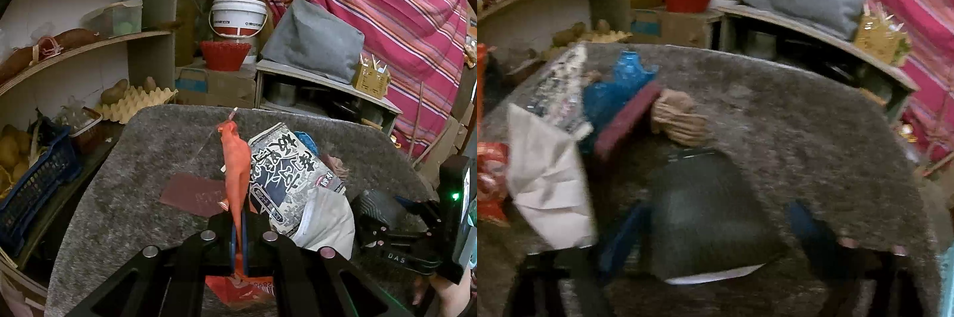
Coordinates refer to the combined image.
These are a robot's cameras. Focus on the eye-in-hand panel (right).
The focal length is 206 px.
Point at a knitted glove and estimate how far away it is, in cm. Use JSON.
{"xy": [679, 121], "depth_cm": 16.6}
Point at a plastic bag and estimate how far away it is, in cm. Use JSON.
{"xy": [622, 82], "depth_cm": 16.6}
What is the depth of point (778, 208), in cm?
15.4
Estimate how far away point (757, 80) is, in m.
0.301
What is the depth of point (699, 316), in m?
0.091
